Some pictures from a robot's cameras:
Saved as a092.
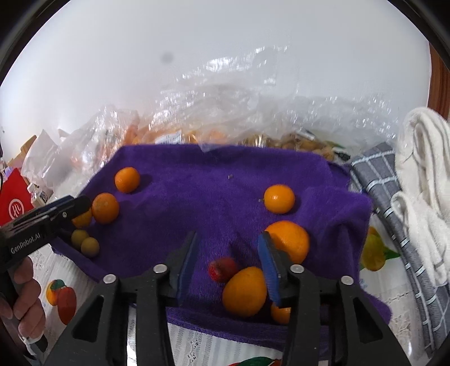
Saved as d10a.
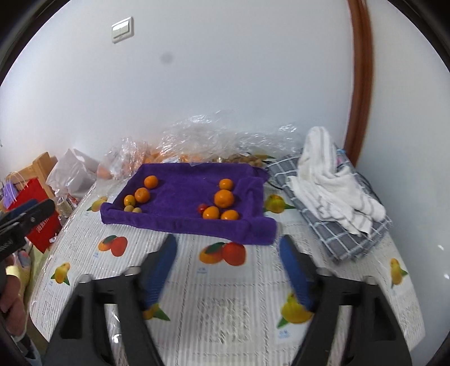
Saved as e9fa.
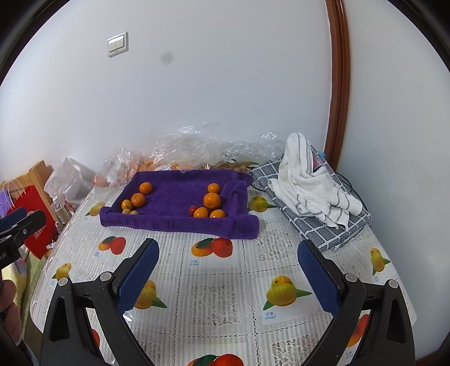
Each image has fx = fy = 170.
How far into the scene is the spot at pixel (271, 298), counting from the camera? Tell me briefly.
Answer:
Somewhere near 0.244 meters.
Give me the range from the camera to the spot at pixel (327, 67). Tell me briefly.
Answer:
Roughly 0.445 meters from the viewpoint.
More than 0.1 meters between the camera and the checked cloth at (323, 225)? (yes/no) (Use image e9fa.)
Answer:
Yes.
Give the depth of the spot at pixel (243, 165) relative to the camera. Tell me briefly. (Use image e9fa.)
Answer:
The spot at pixel (243, 165) sits about 0.567 meters away.
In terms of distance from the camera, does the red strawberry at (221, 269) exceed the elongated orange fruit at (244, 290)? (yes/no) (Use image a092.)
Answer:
Yes.
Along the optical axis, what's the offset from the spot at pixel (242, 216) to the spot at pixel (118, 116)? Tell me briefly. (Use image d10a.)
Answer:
It's 0.156 meters deeper.
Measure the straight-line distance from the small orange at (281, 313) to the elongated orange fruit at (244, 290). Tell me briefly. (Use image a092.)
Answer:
It comes to 0.032 meters.
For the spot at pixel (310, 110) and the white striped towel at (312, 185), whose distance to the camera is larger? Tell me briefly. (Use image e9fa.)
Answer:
I'd go with the spot at pixel (310, 110).
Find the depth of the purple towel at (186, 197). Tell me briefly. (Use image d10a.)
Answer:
Around 0.419 meters.
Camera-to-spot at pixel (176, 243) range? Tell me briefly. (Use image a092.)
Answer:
Maybe 0.166 meters.
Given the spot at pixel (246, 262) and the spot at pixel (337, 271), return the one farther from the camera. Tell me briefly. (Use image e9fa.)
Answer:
The spot at pixel (246, 262) is farther.
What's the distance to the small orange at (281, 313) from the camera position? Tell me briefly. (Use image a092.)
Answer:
I'd estimate 0.093 meters.
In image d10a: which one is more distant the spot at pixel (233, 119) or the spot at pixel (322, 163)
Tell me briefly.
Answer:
I'd go with the spot at pixel (233, 119).
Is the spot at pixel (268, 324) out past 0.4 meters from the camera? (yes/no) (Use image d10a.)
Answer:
No.
